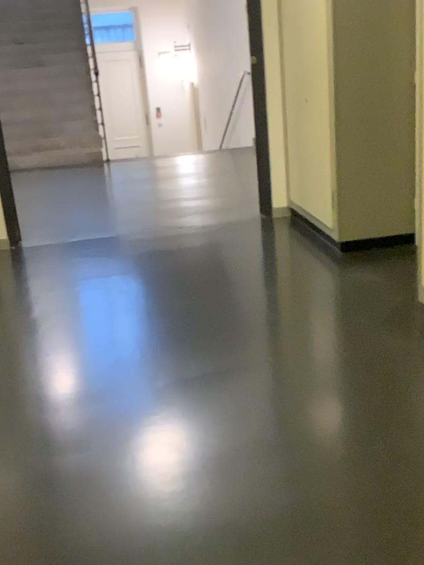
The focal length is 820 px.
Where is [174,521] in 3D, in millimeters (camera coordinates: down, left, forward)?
(757, 119, 2576)

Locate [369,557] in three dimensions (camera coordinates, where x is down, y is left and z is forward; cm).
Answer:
(79, -45, 231)

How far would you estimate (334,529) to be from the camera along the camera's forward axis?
2460 millimetres

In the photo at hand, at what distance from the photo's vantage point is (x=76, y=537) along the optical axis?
254 cm

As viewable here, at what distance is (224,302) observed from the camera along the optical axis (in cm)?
456

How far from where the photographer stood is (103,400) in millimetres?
3469

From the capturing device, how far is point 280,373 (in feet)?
11.8

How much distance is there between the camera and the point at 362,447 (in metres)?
2.92

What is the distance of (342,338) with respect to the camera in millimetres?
3934

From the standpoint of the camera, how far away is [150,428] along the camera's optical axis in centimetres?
320

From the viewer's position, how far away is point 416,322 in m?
4.06
